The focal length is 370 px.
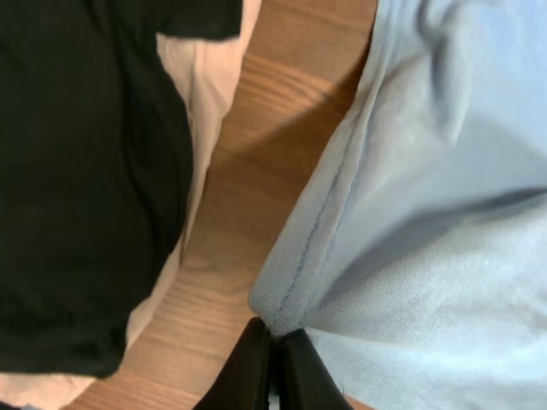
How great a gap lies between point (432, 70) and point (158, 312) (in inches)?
11.09

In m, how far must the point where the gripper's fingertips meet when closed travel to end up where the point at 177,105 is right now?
0.176

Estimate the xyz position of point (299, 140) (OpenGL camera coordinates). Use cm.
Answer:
(2.0, 4.9, -28.3)

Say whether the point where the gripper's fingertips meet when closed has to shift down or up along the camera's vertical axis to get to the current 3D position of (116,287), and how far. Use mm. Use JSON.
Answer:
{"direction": "down", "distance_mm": 25}

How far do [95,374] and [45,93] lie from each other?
20.8 cm

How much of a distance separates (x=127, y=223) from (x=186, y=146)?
2.57 inches

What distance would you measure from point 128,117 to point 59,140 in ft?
0.170

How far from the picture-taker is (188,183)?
25.2cm

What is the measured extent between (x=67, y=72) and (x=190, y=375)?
0.250m

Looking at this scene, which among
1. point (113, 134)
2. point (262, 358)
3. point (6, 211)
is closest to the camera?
point (262, 358)

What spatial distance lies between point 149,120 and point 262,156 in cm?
9.0

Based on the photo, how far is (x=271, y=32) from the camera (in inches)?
10.61

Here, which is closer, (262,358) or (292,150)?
(262,358)

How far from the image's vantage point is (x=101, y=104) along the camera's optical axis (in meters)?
0.221

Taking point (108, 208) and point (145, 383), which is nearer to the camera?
point (108, 208)

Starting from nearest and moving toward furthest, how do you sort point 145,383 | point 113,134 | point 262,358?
1. point 262,358
2. point 113,134
3. point 145,383

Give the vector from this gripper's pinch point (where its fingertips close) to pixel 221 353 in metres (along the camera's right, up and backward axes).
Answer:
(-0.044, -0.092, -0.218)

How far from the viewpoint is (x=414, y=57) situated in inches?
10.37

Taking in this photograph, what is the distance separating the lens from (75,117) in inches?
9.02

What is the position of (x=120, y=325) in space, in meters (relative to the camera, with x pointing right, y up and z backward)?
(-0.117, -0.092, -0.282)

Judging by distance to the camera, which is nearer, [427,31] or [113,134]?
[113,134]

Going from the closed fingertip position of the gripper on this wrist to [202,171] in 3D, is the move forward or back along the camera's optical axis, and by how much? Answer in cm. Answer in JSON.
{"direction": "forward", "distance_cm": 18.0}

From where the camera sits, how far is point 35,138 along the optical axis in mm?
241

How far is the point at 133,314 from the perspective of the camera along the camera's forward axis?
11.39 inches

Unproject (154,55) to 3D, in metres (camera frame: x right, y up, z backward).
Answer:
(-0.074, 0.094, -0.231)

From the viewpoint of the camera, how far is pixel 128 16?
0.717ft

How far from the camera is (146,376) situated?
1.037ft
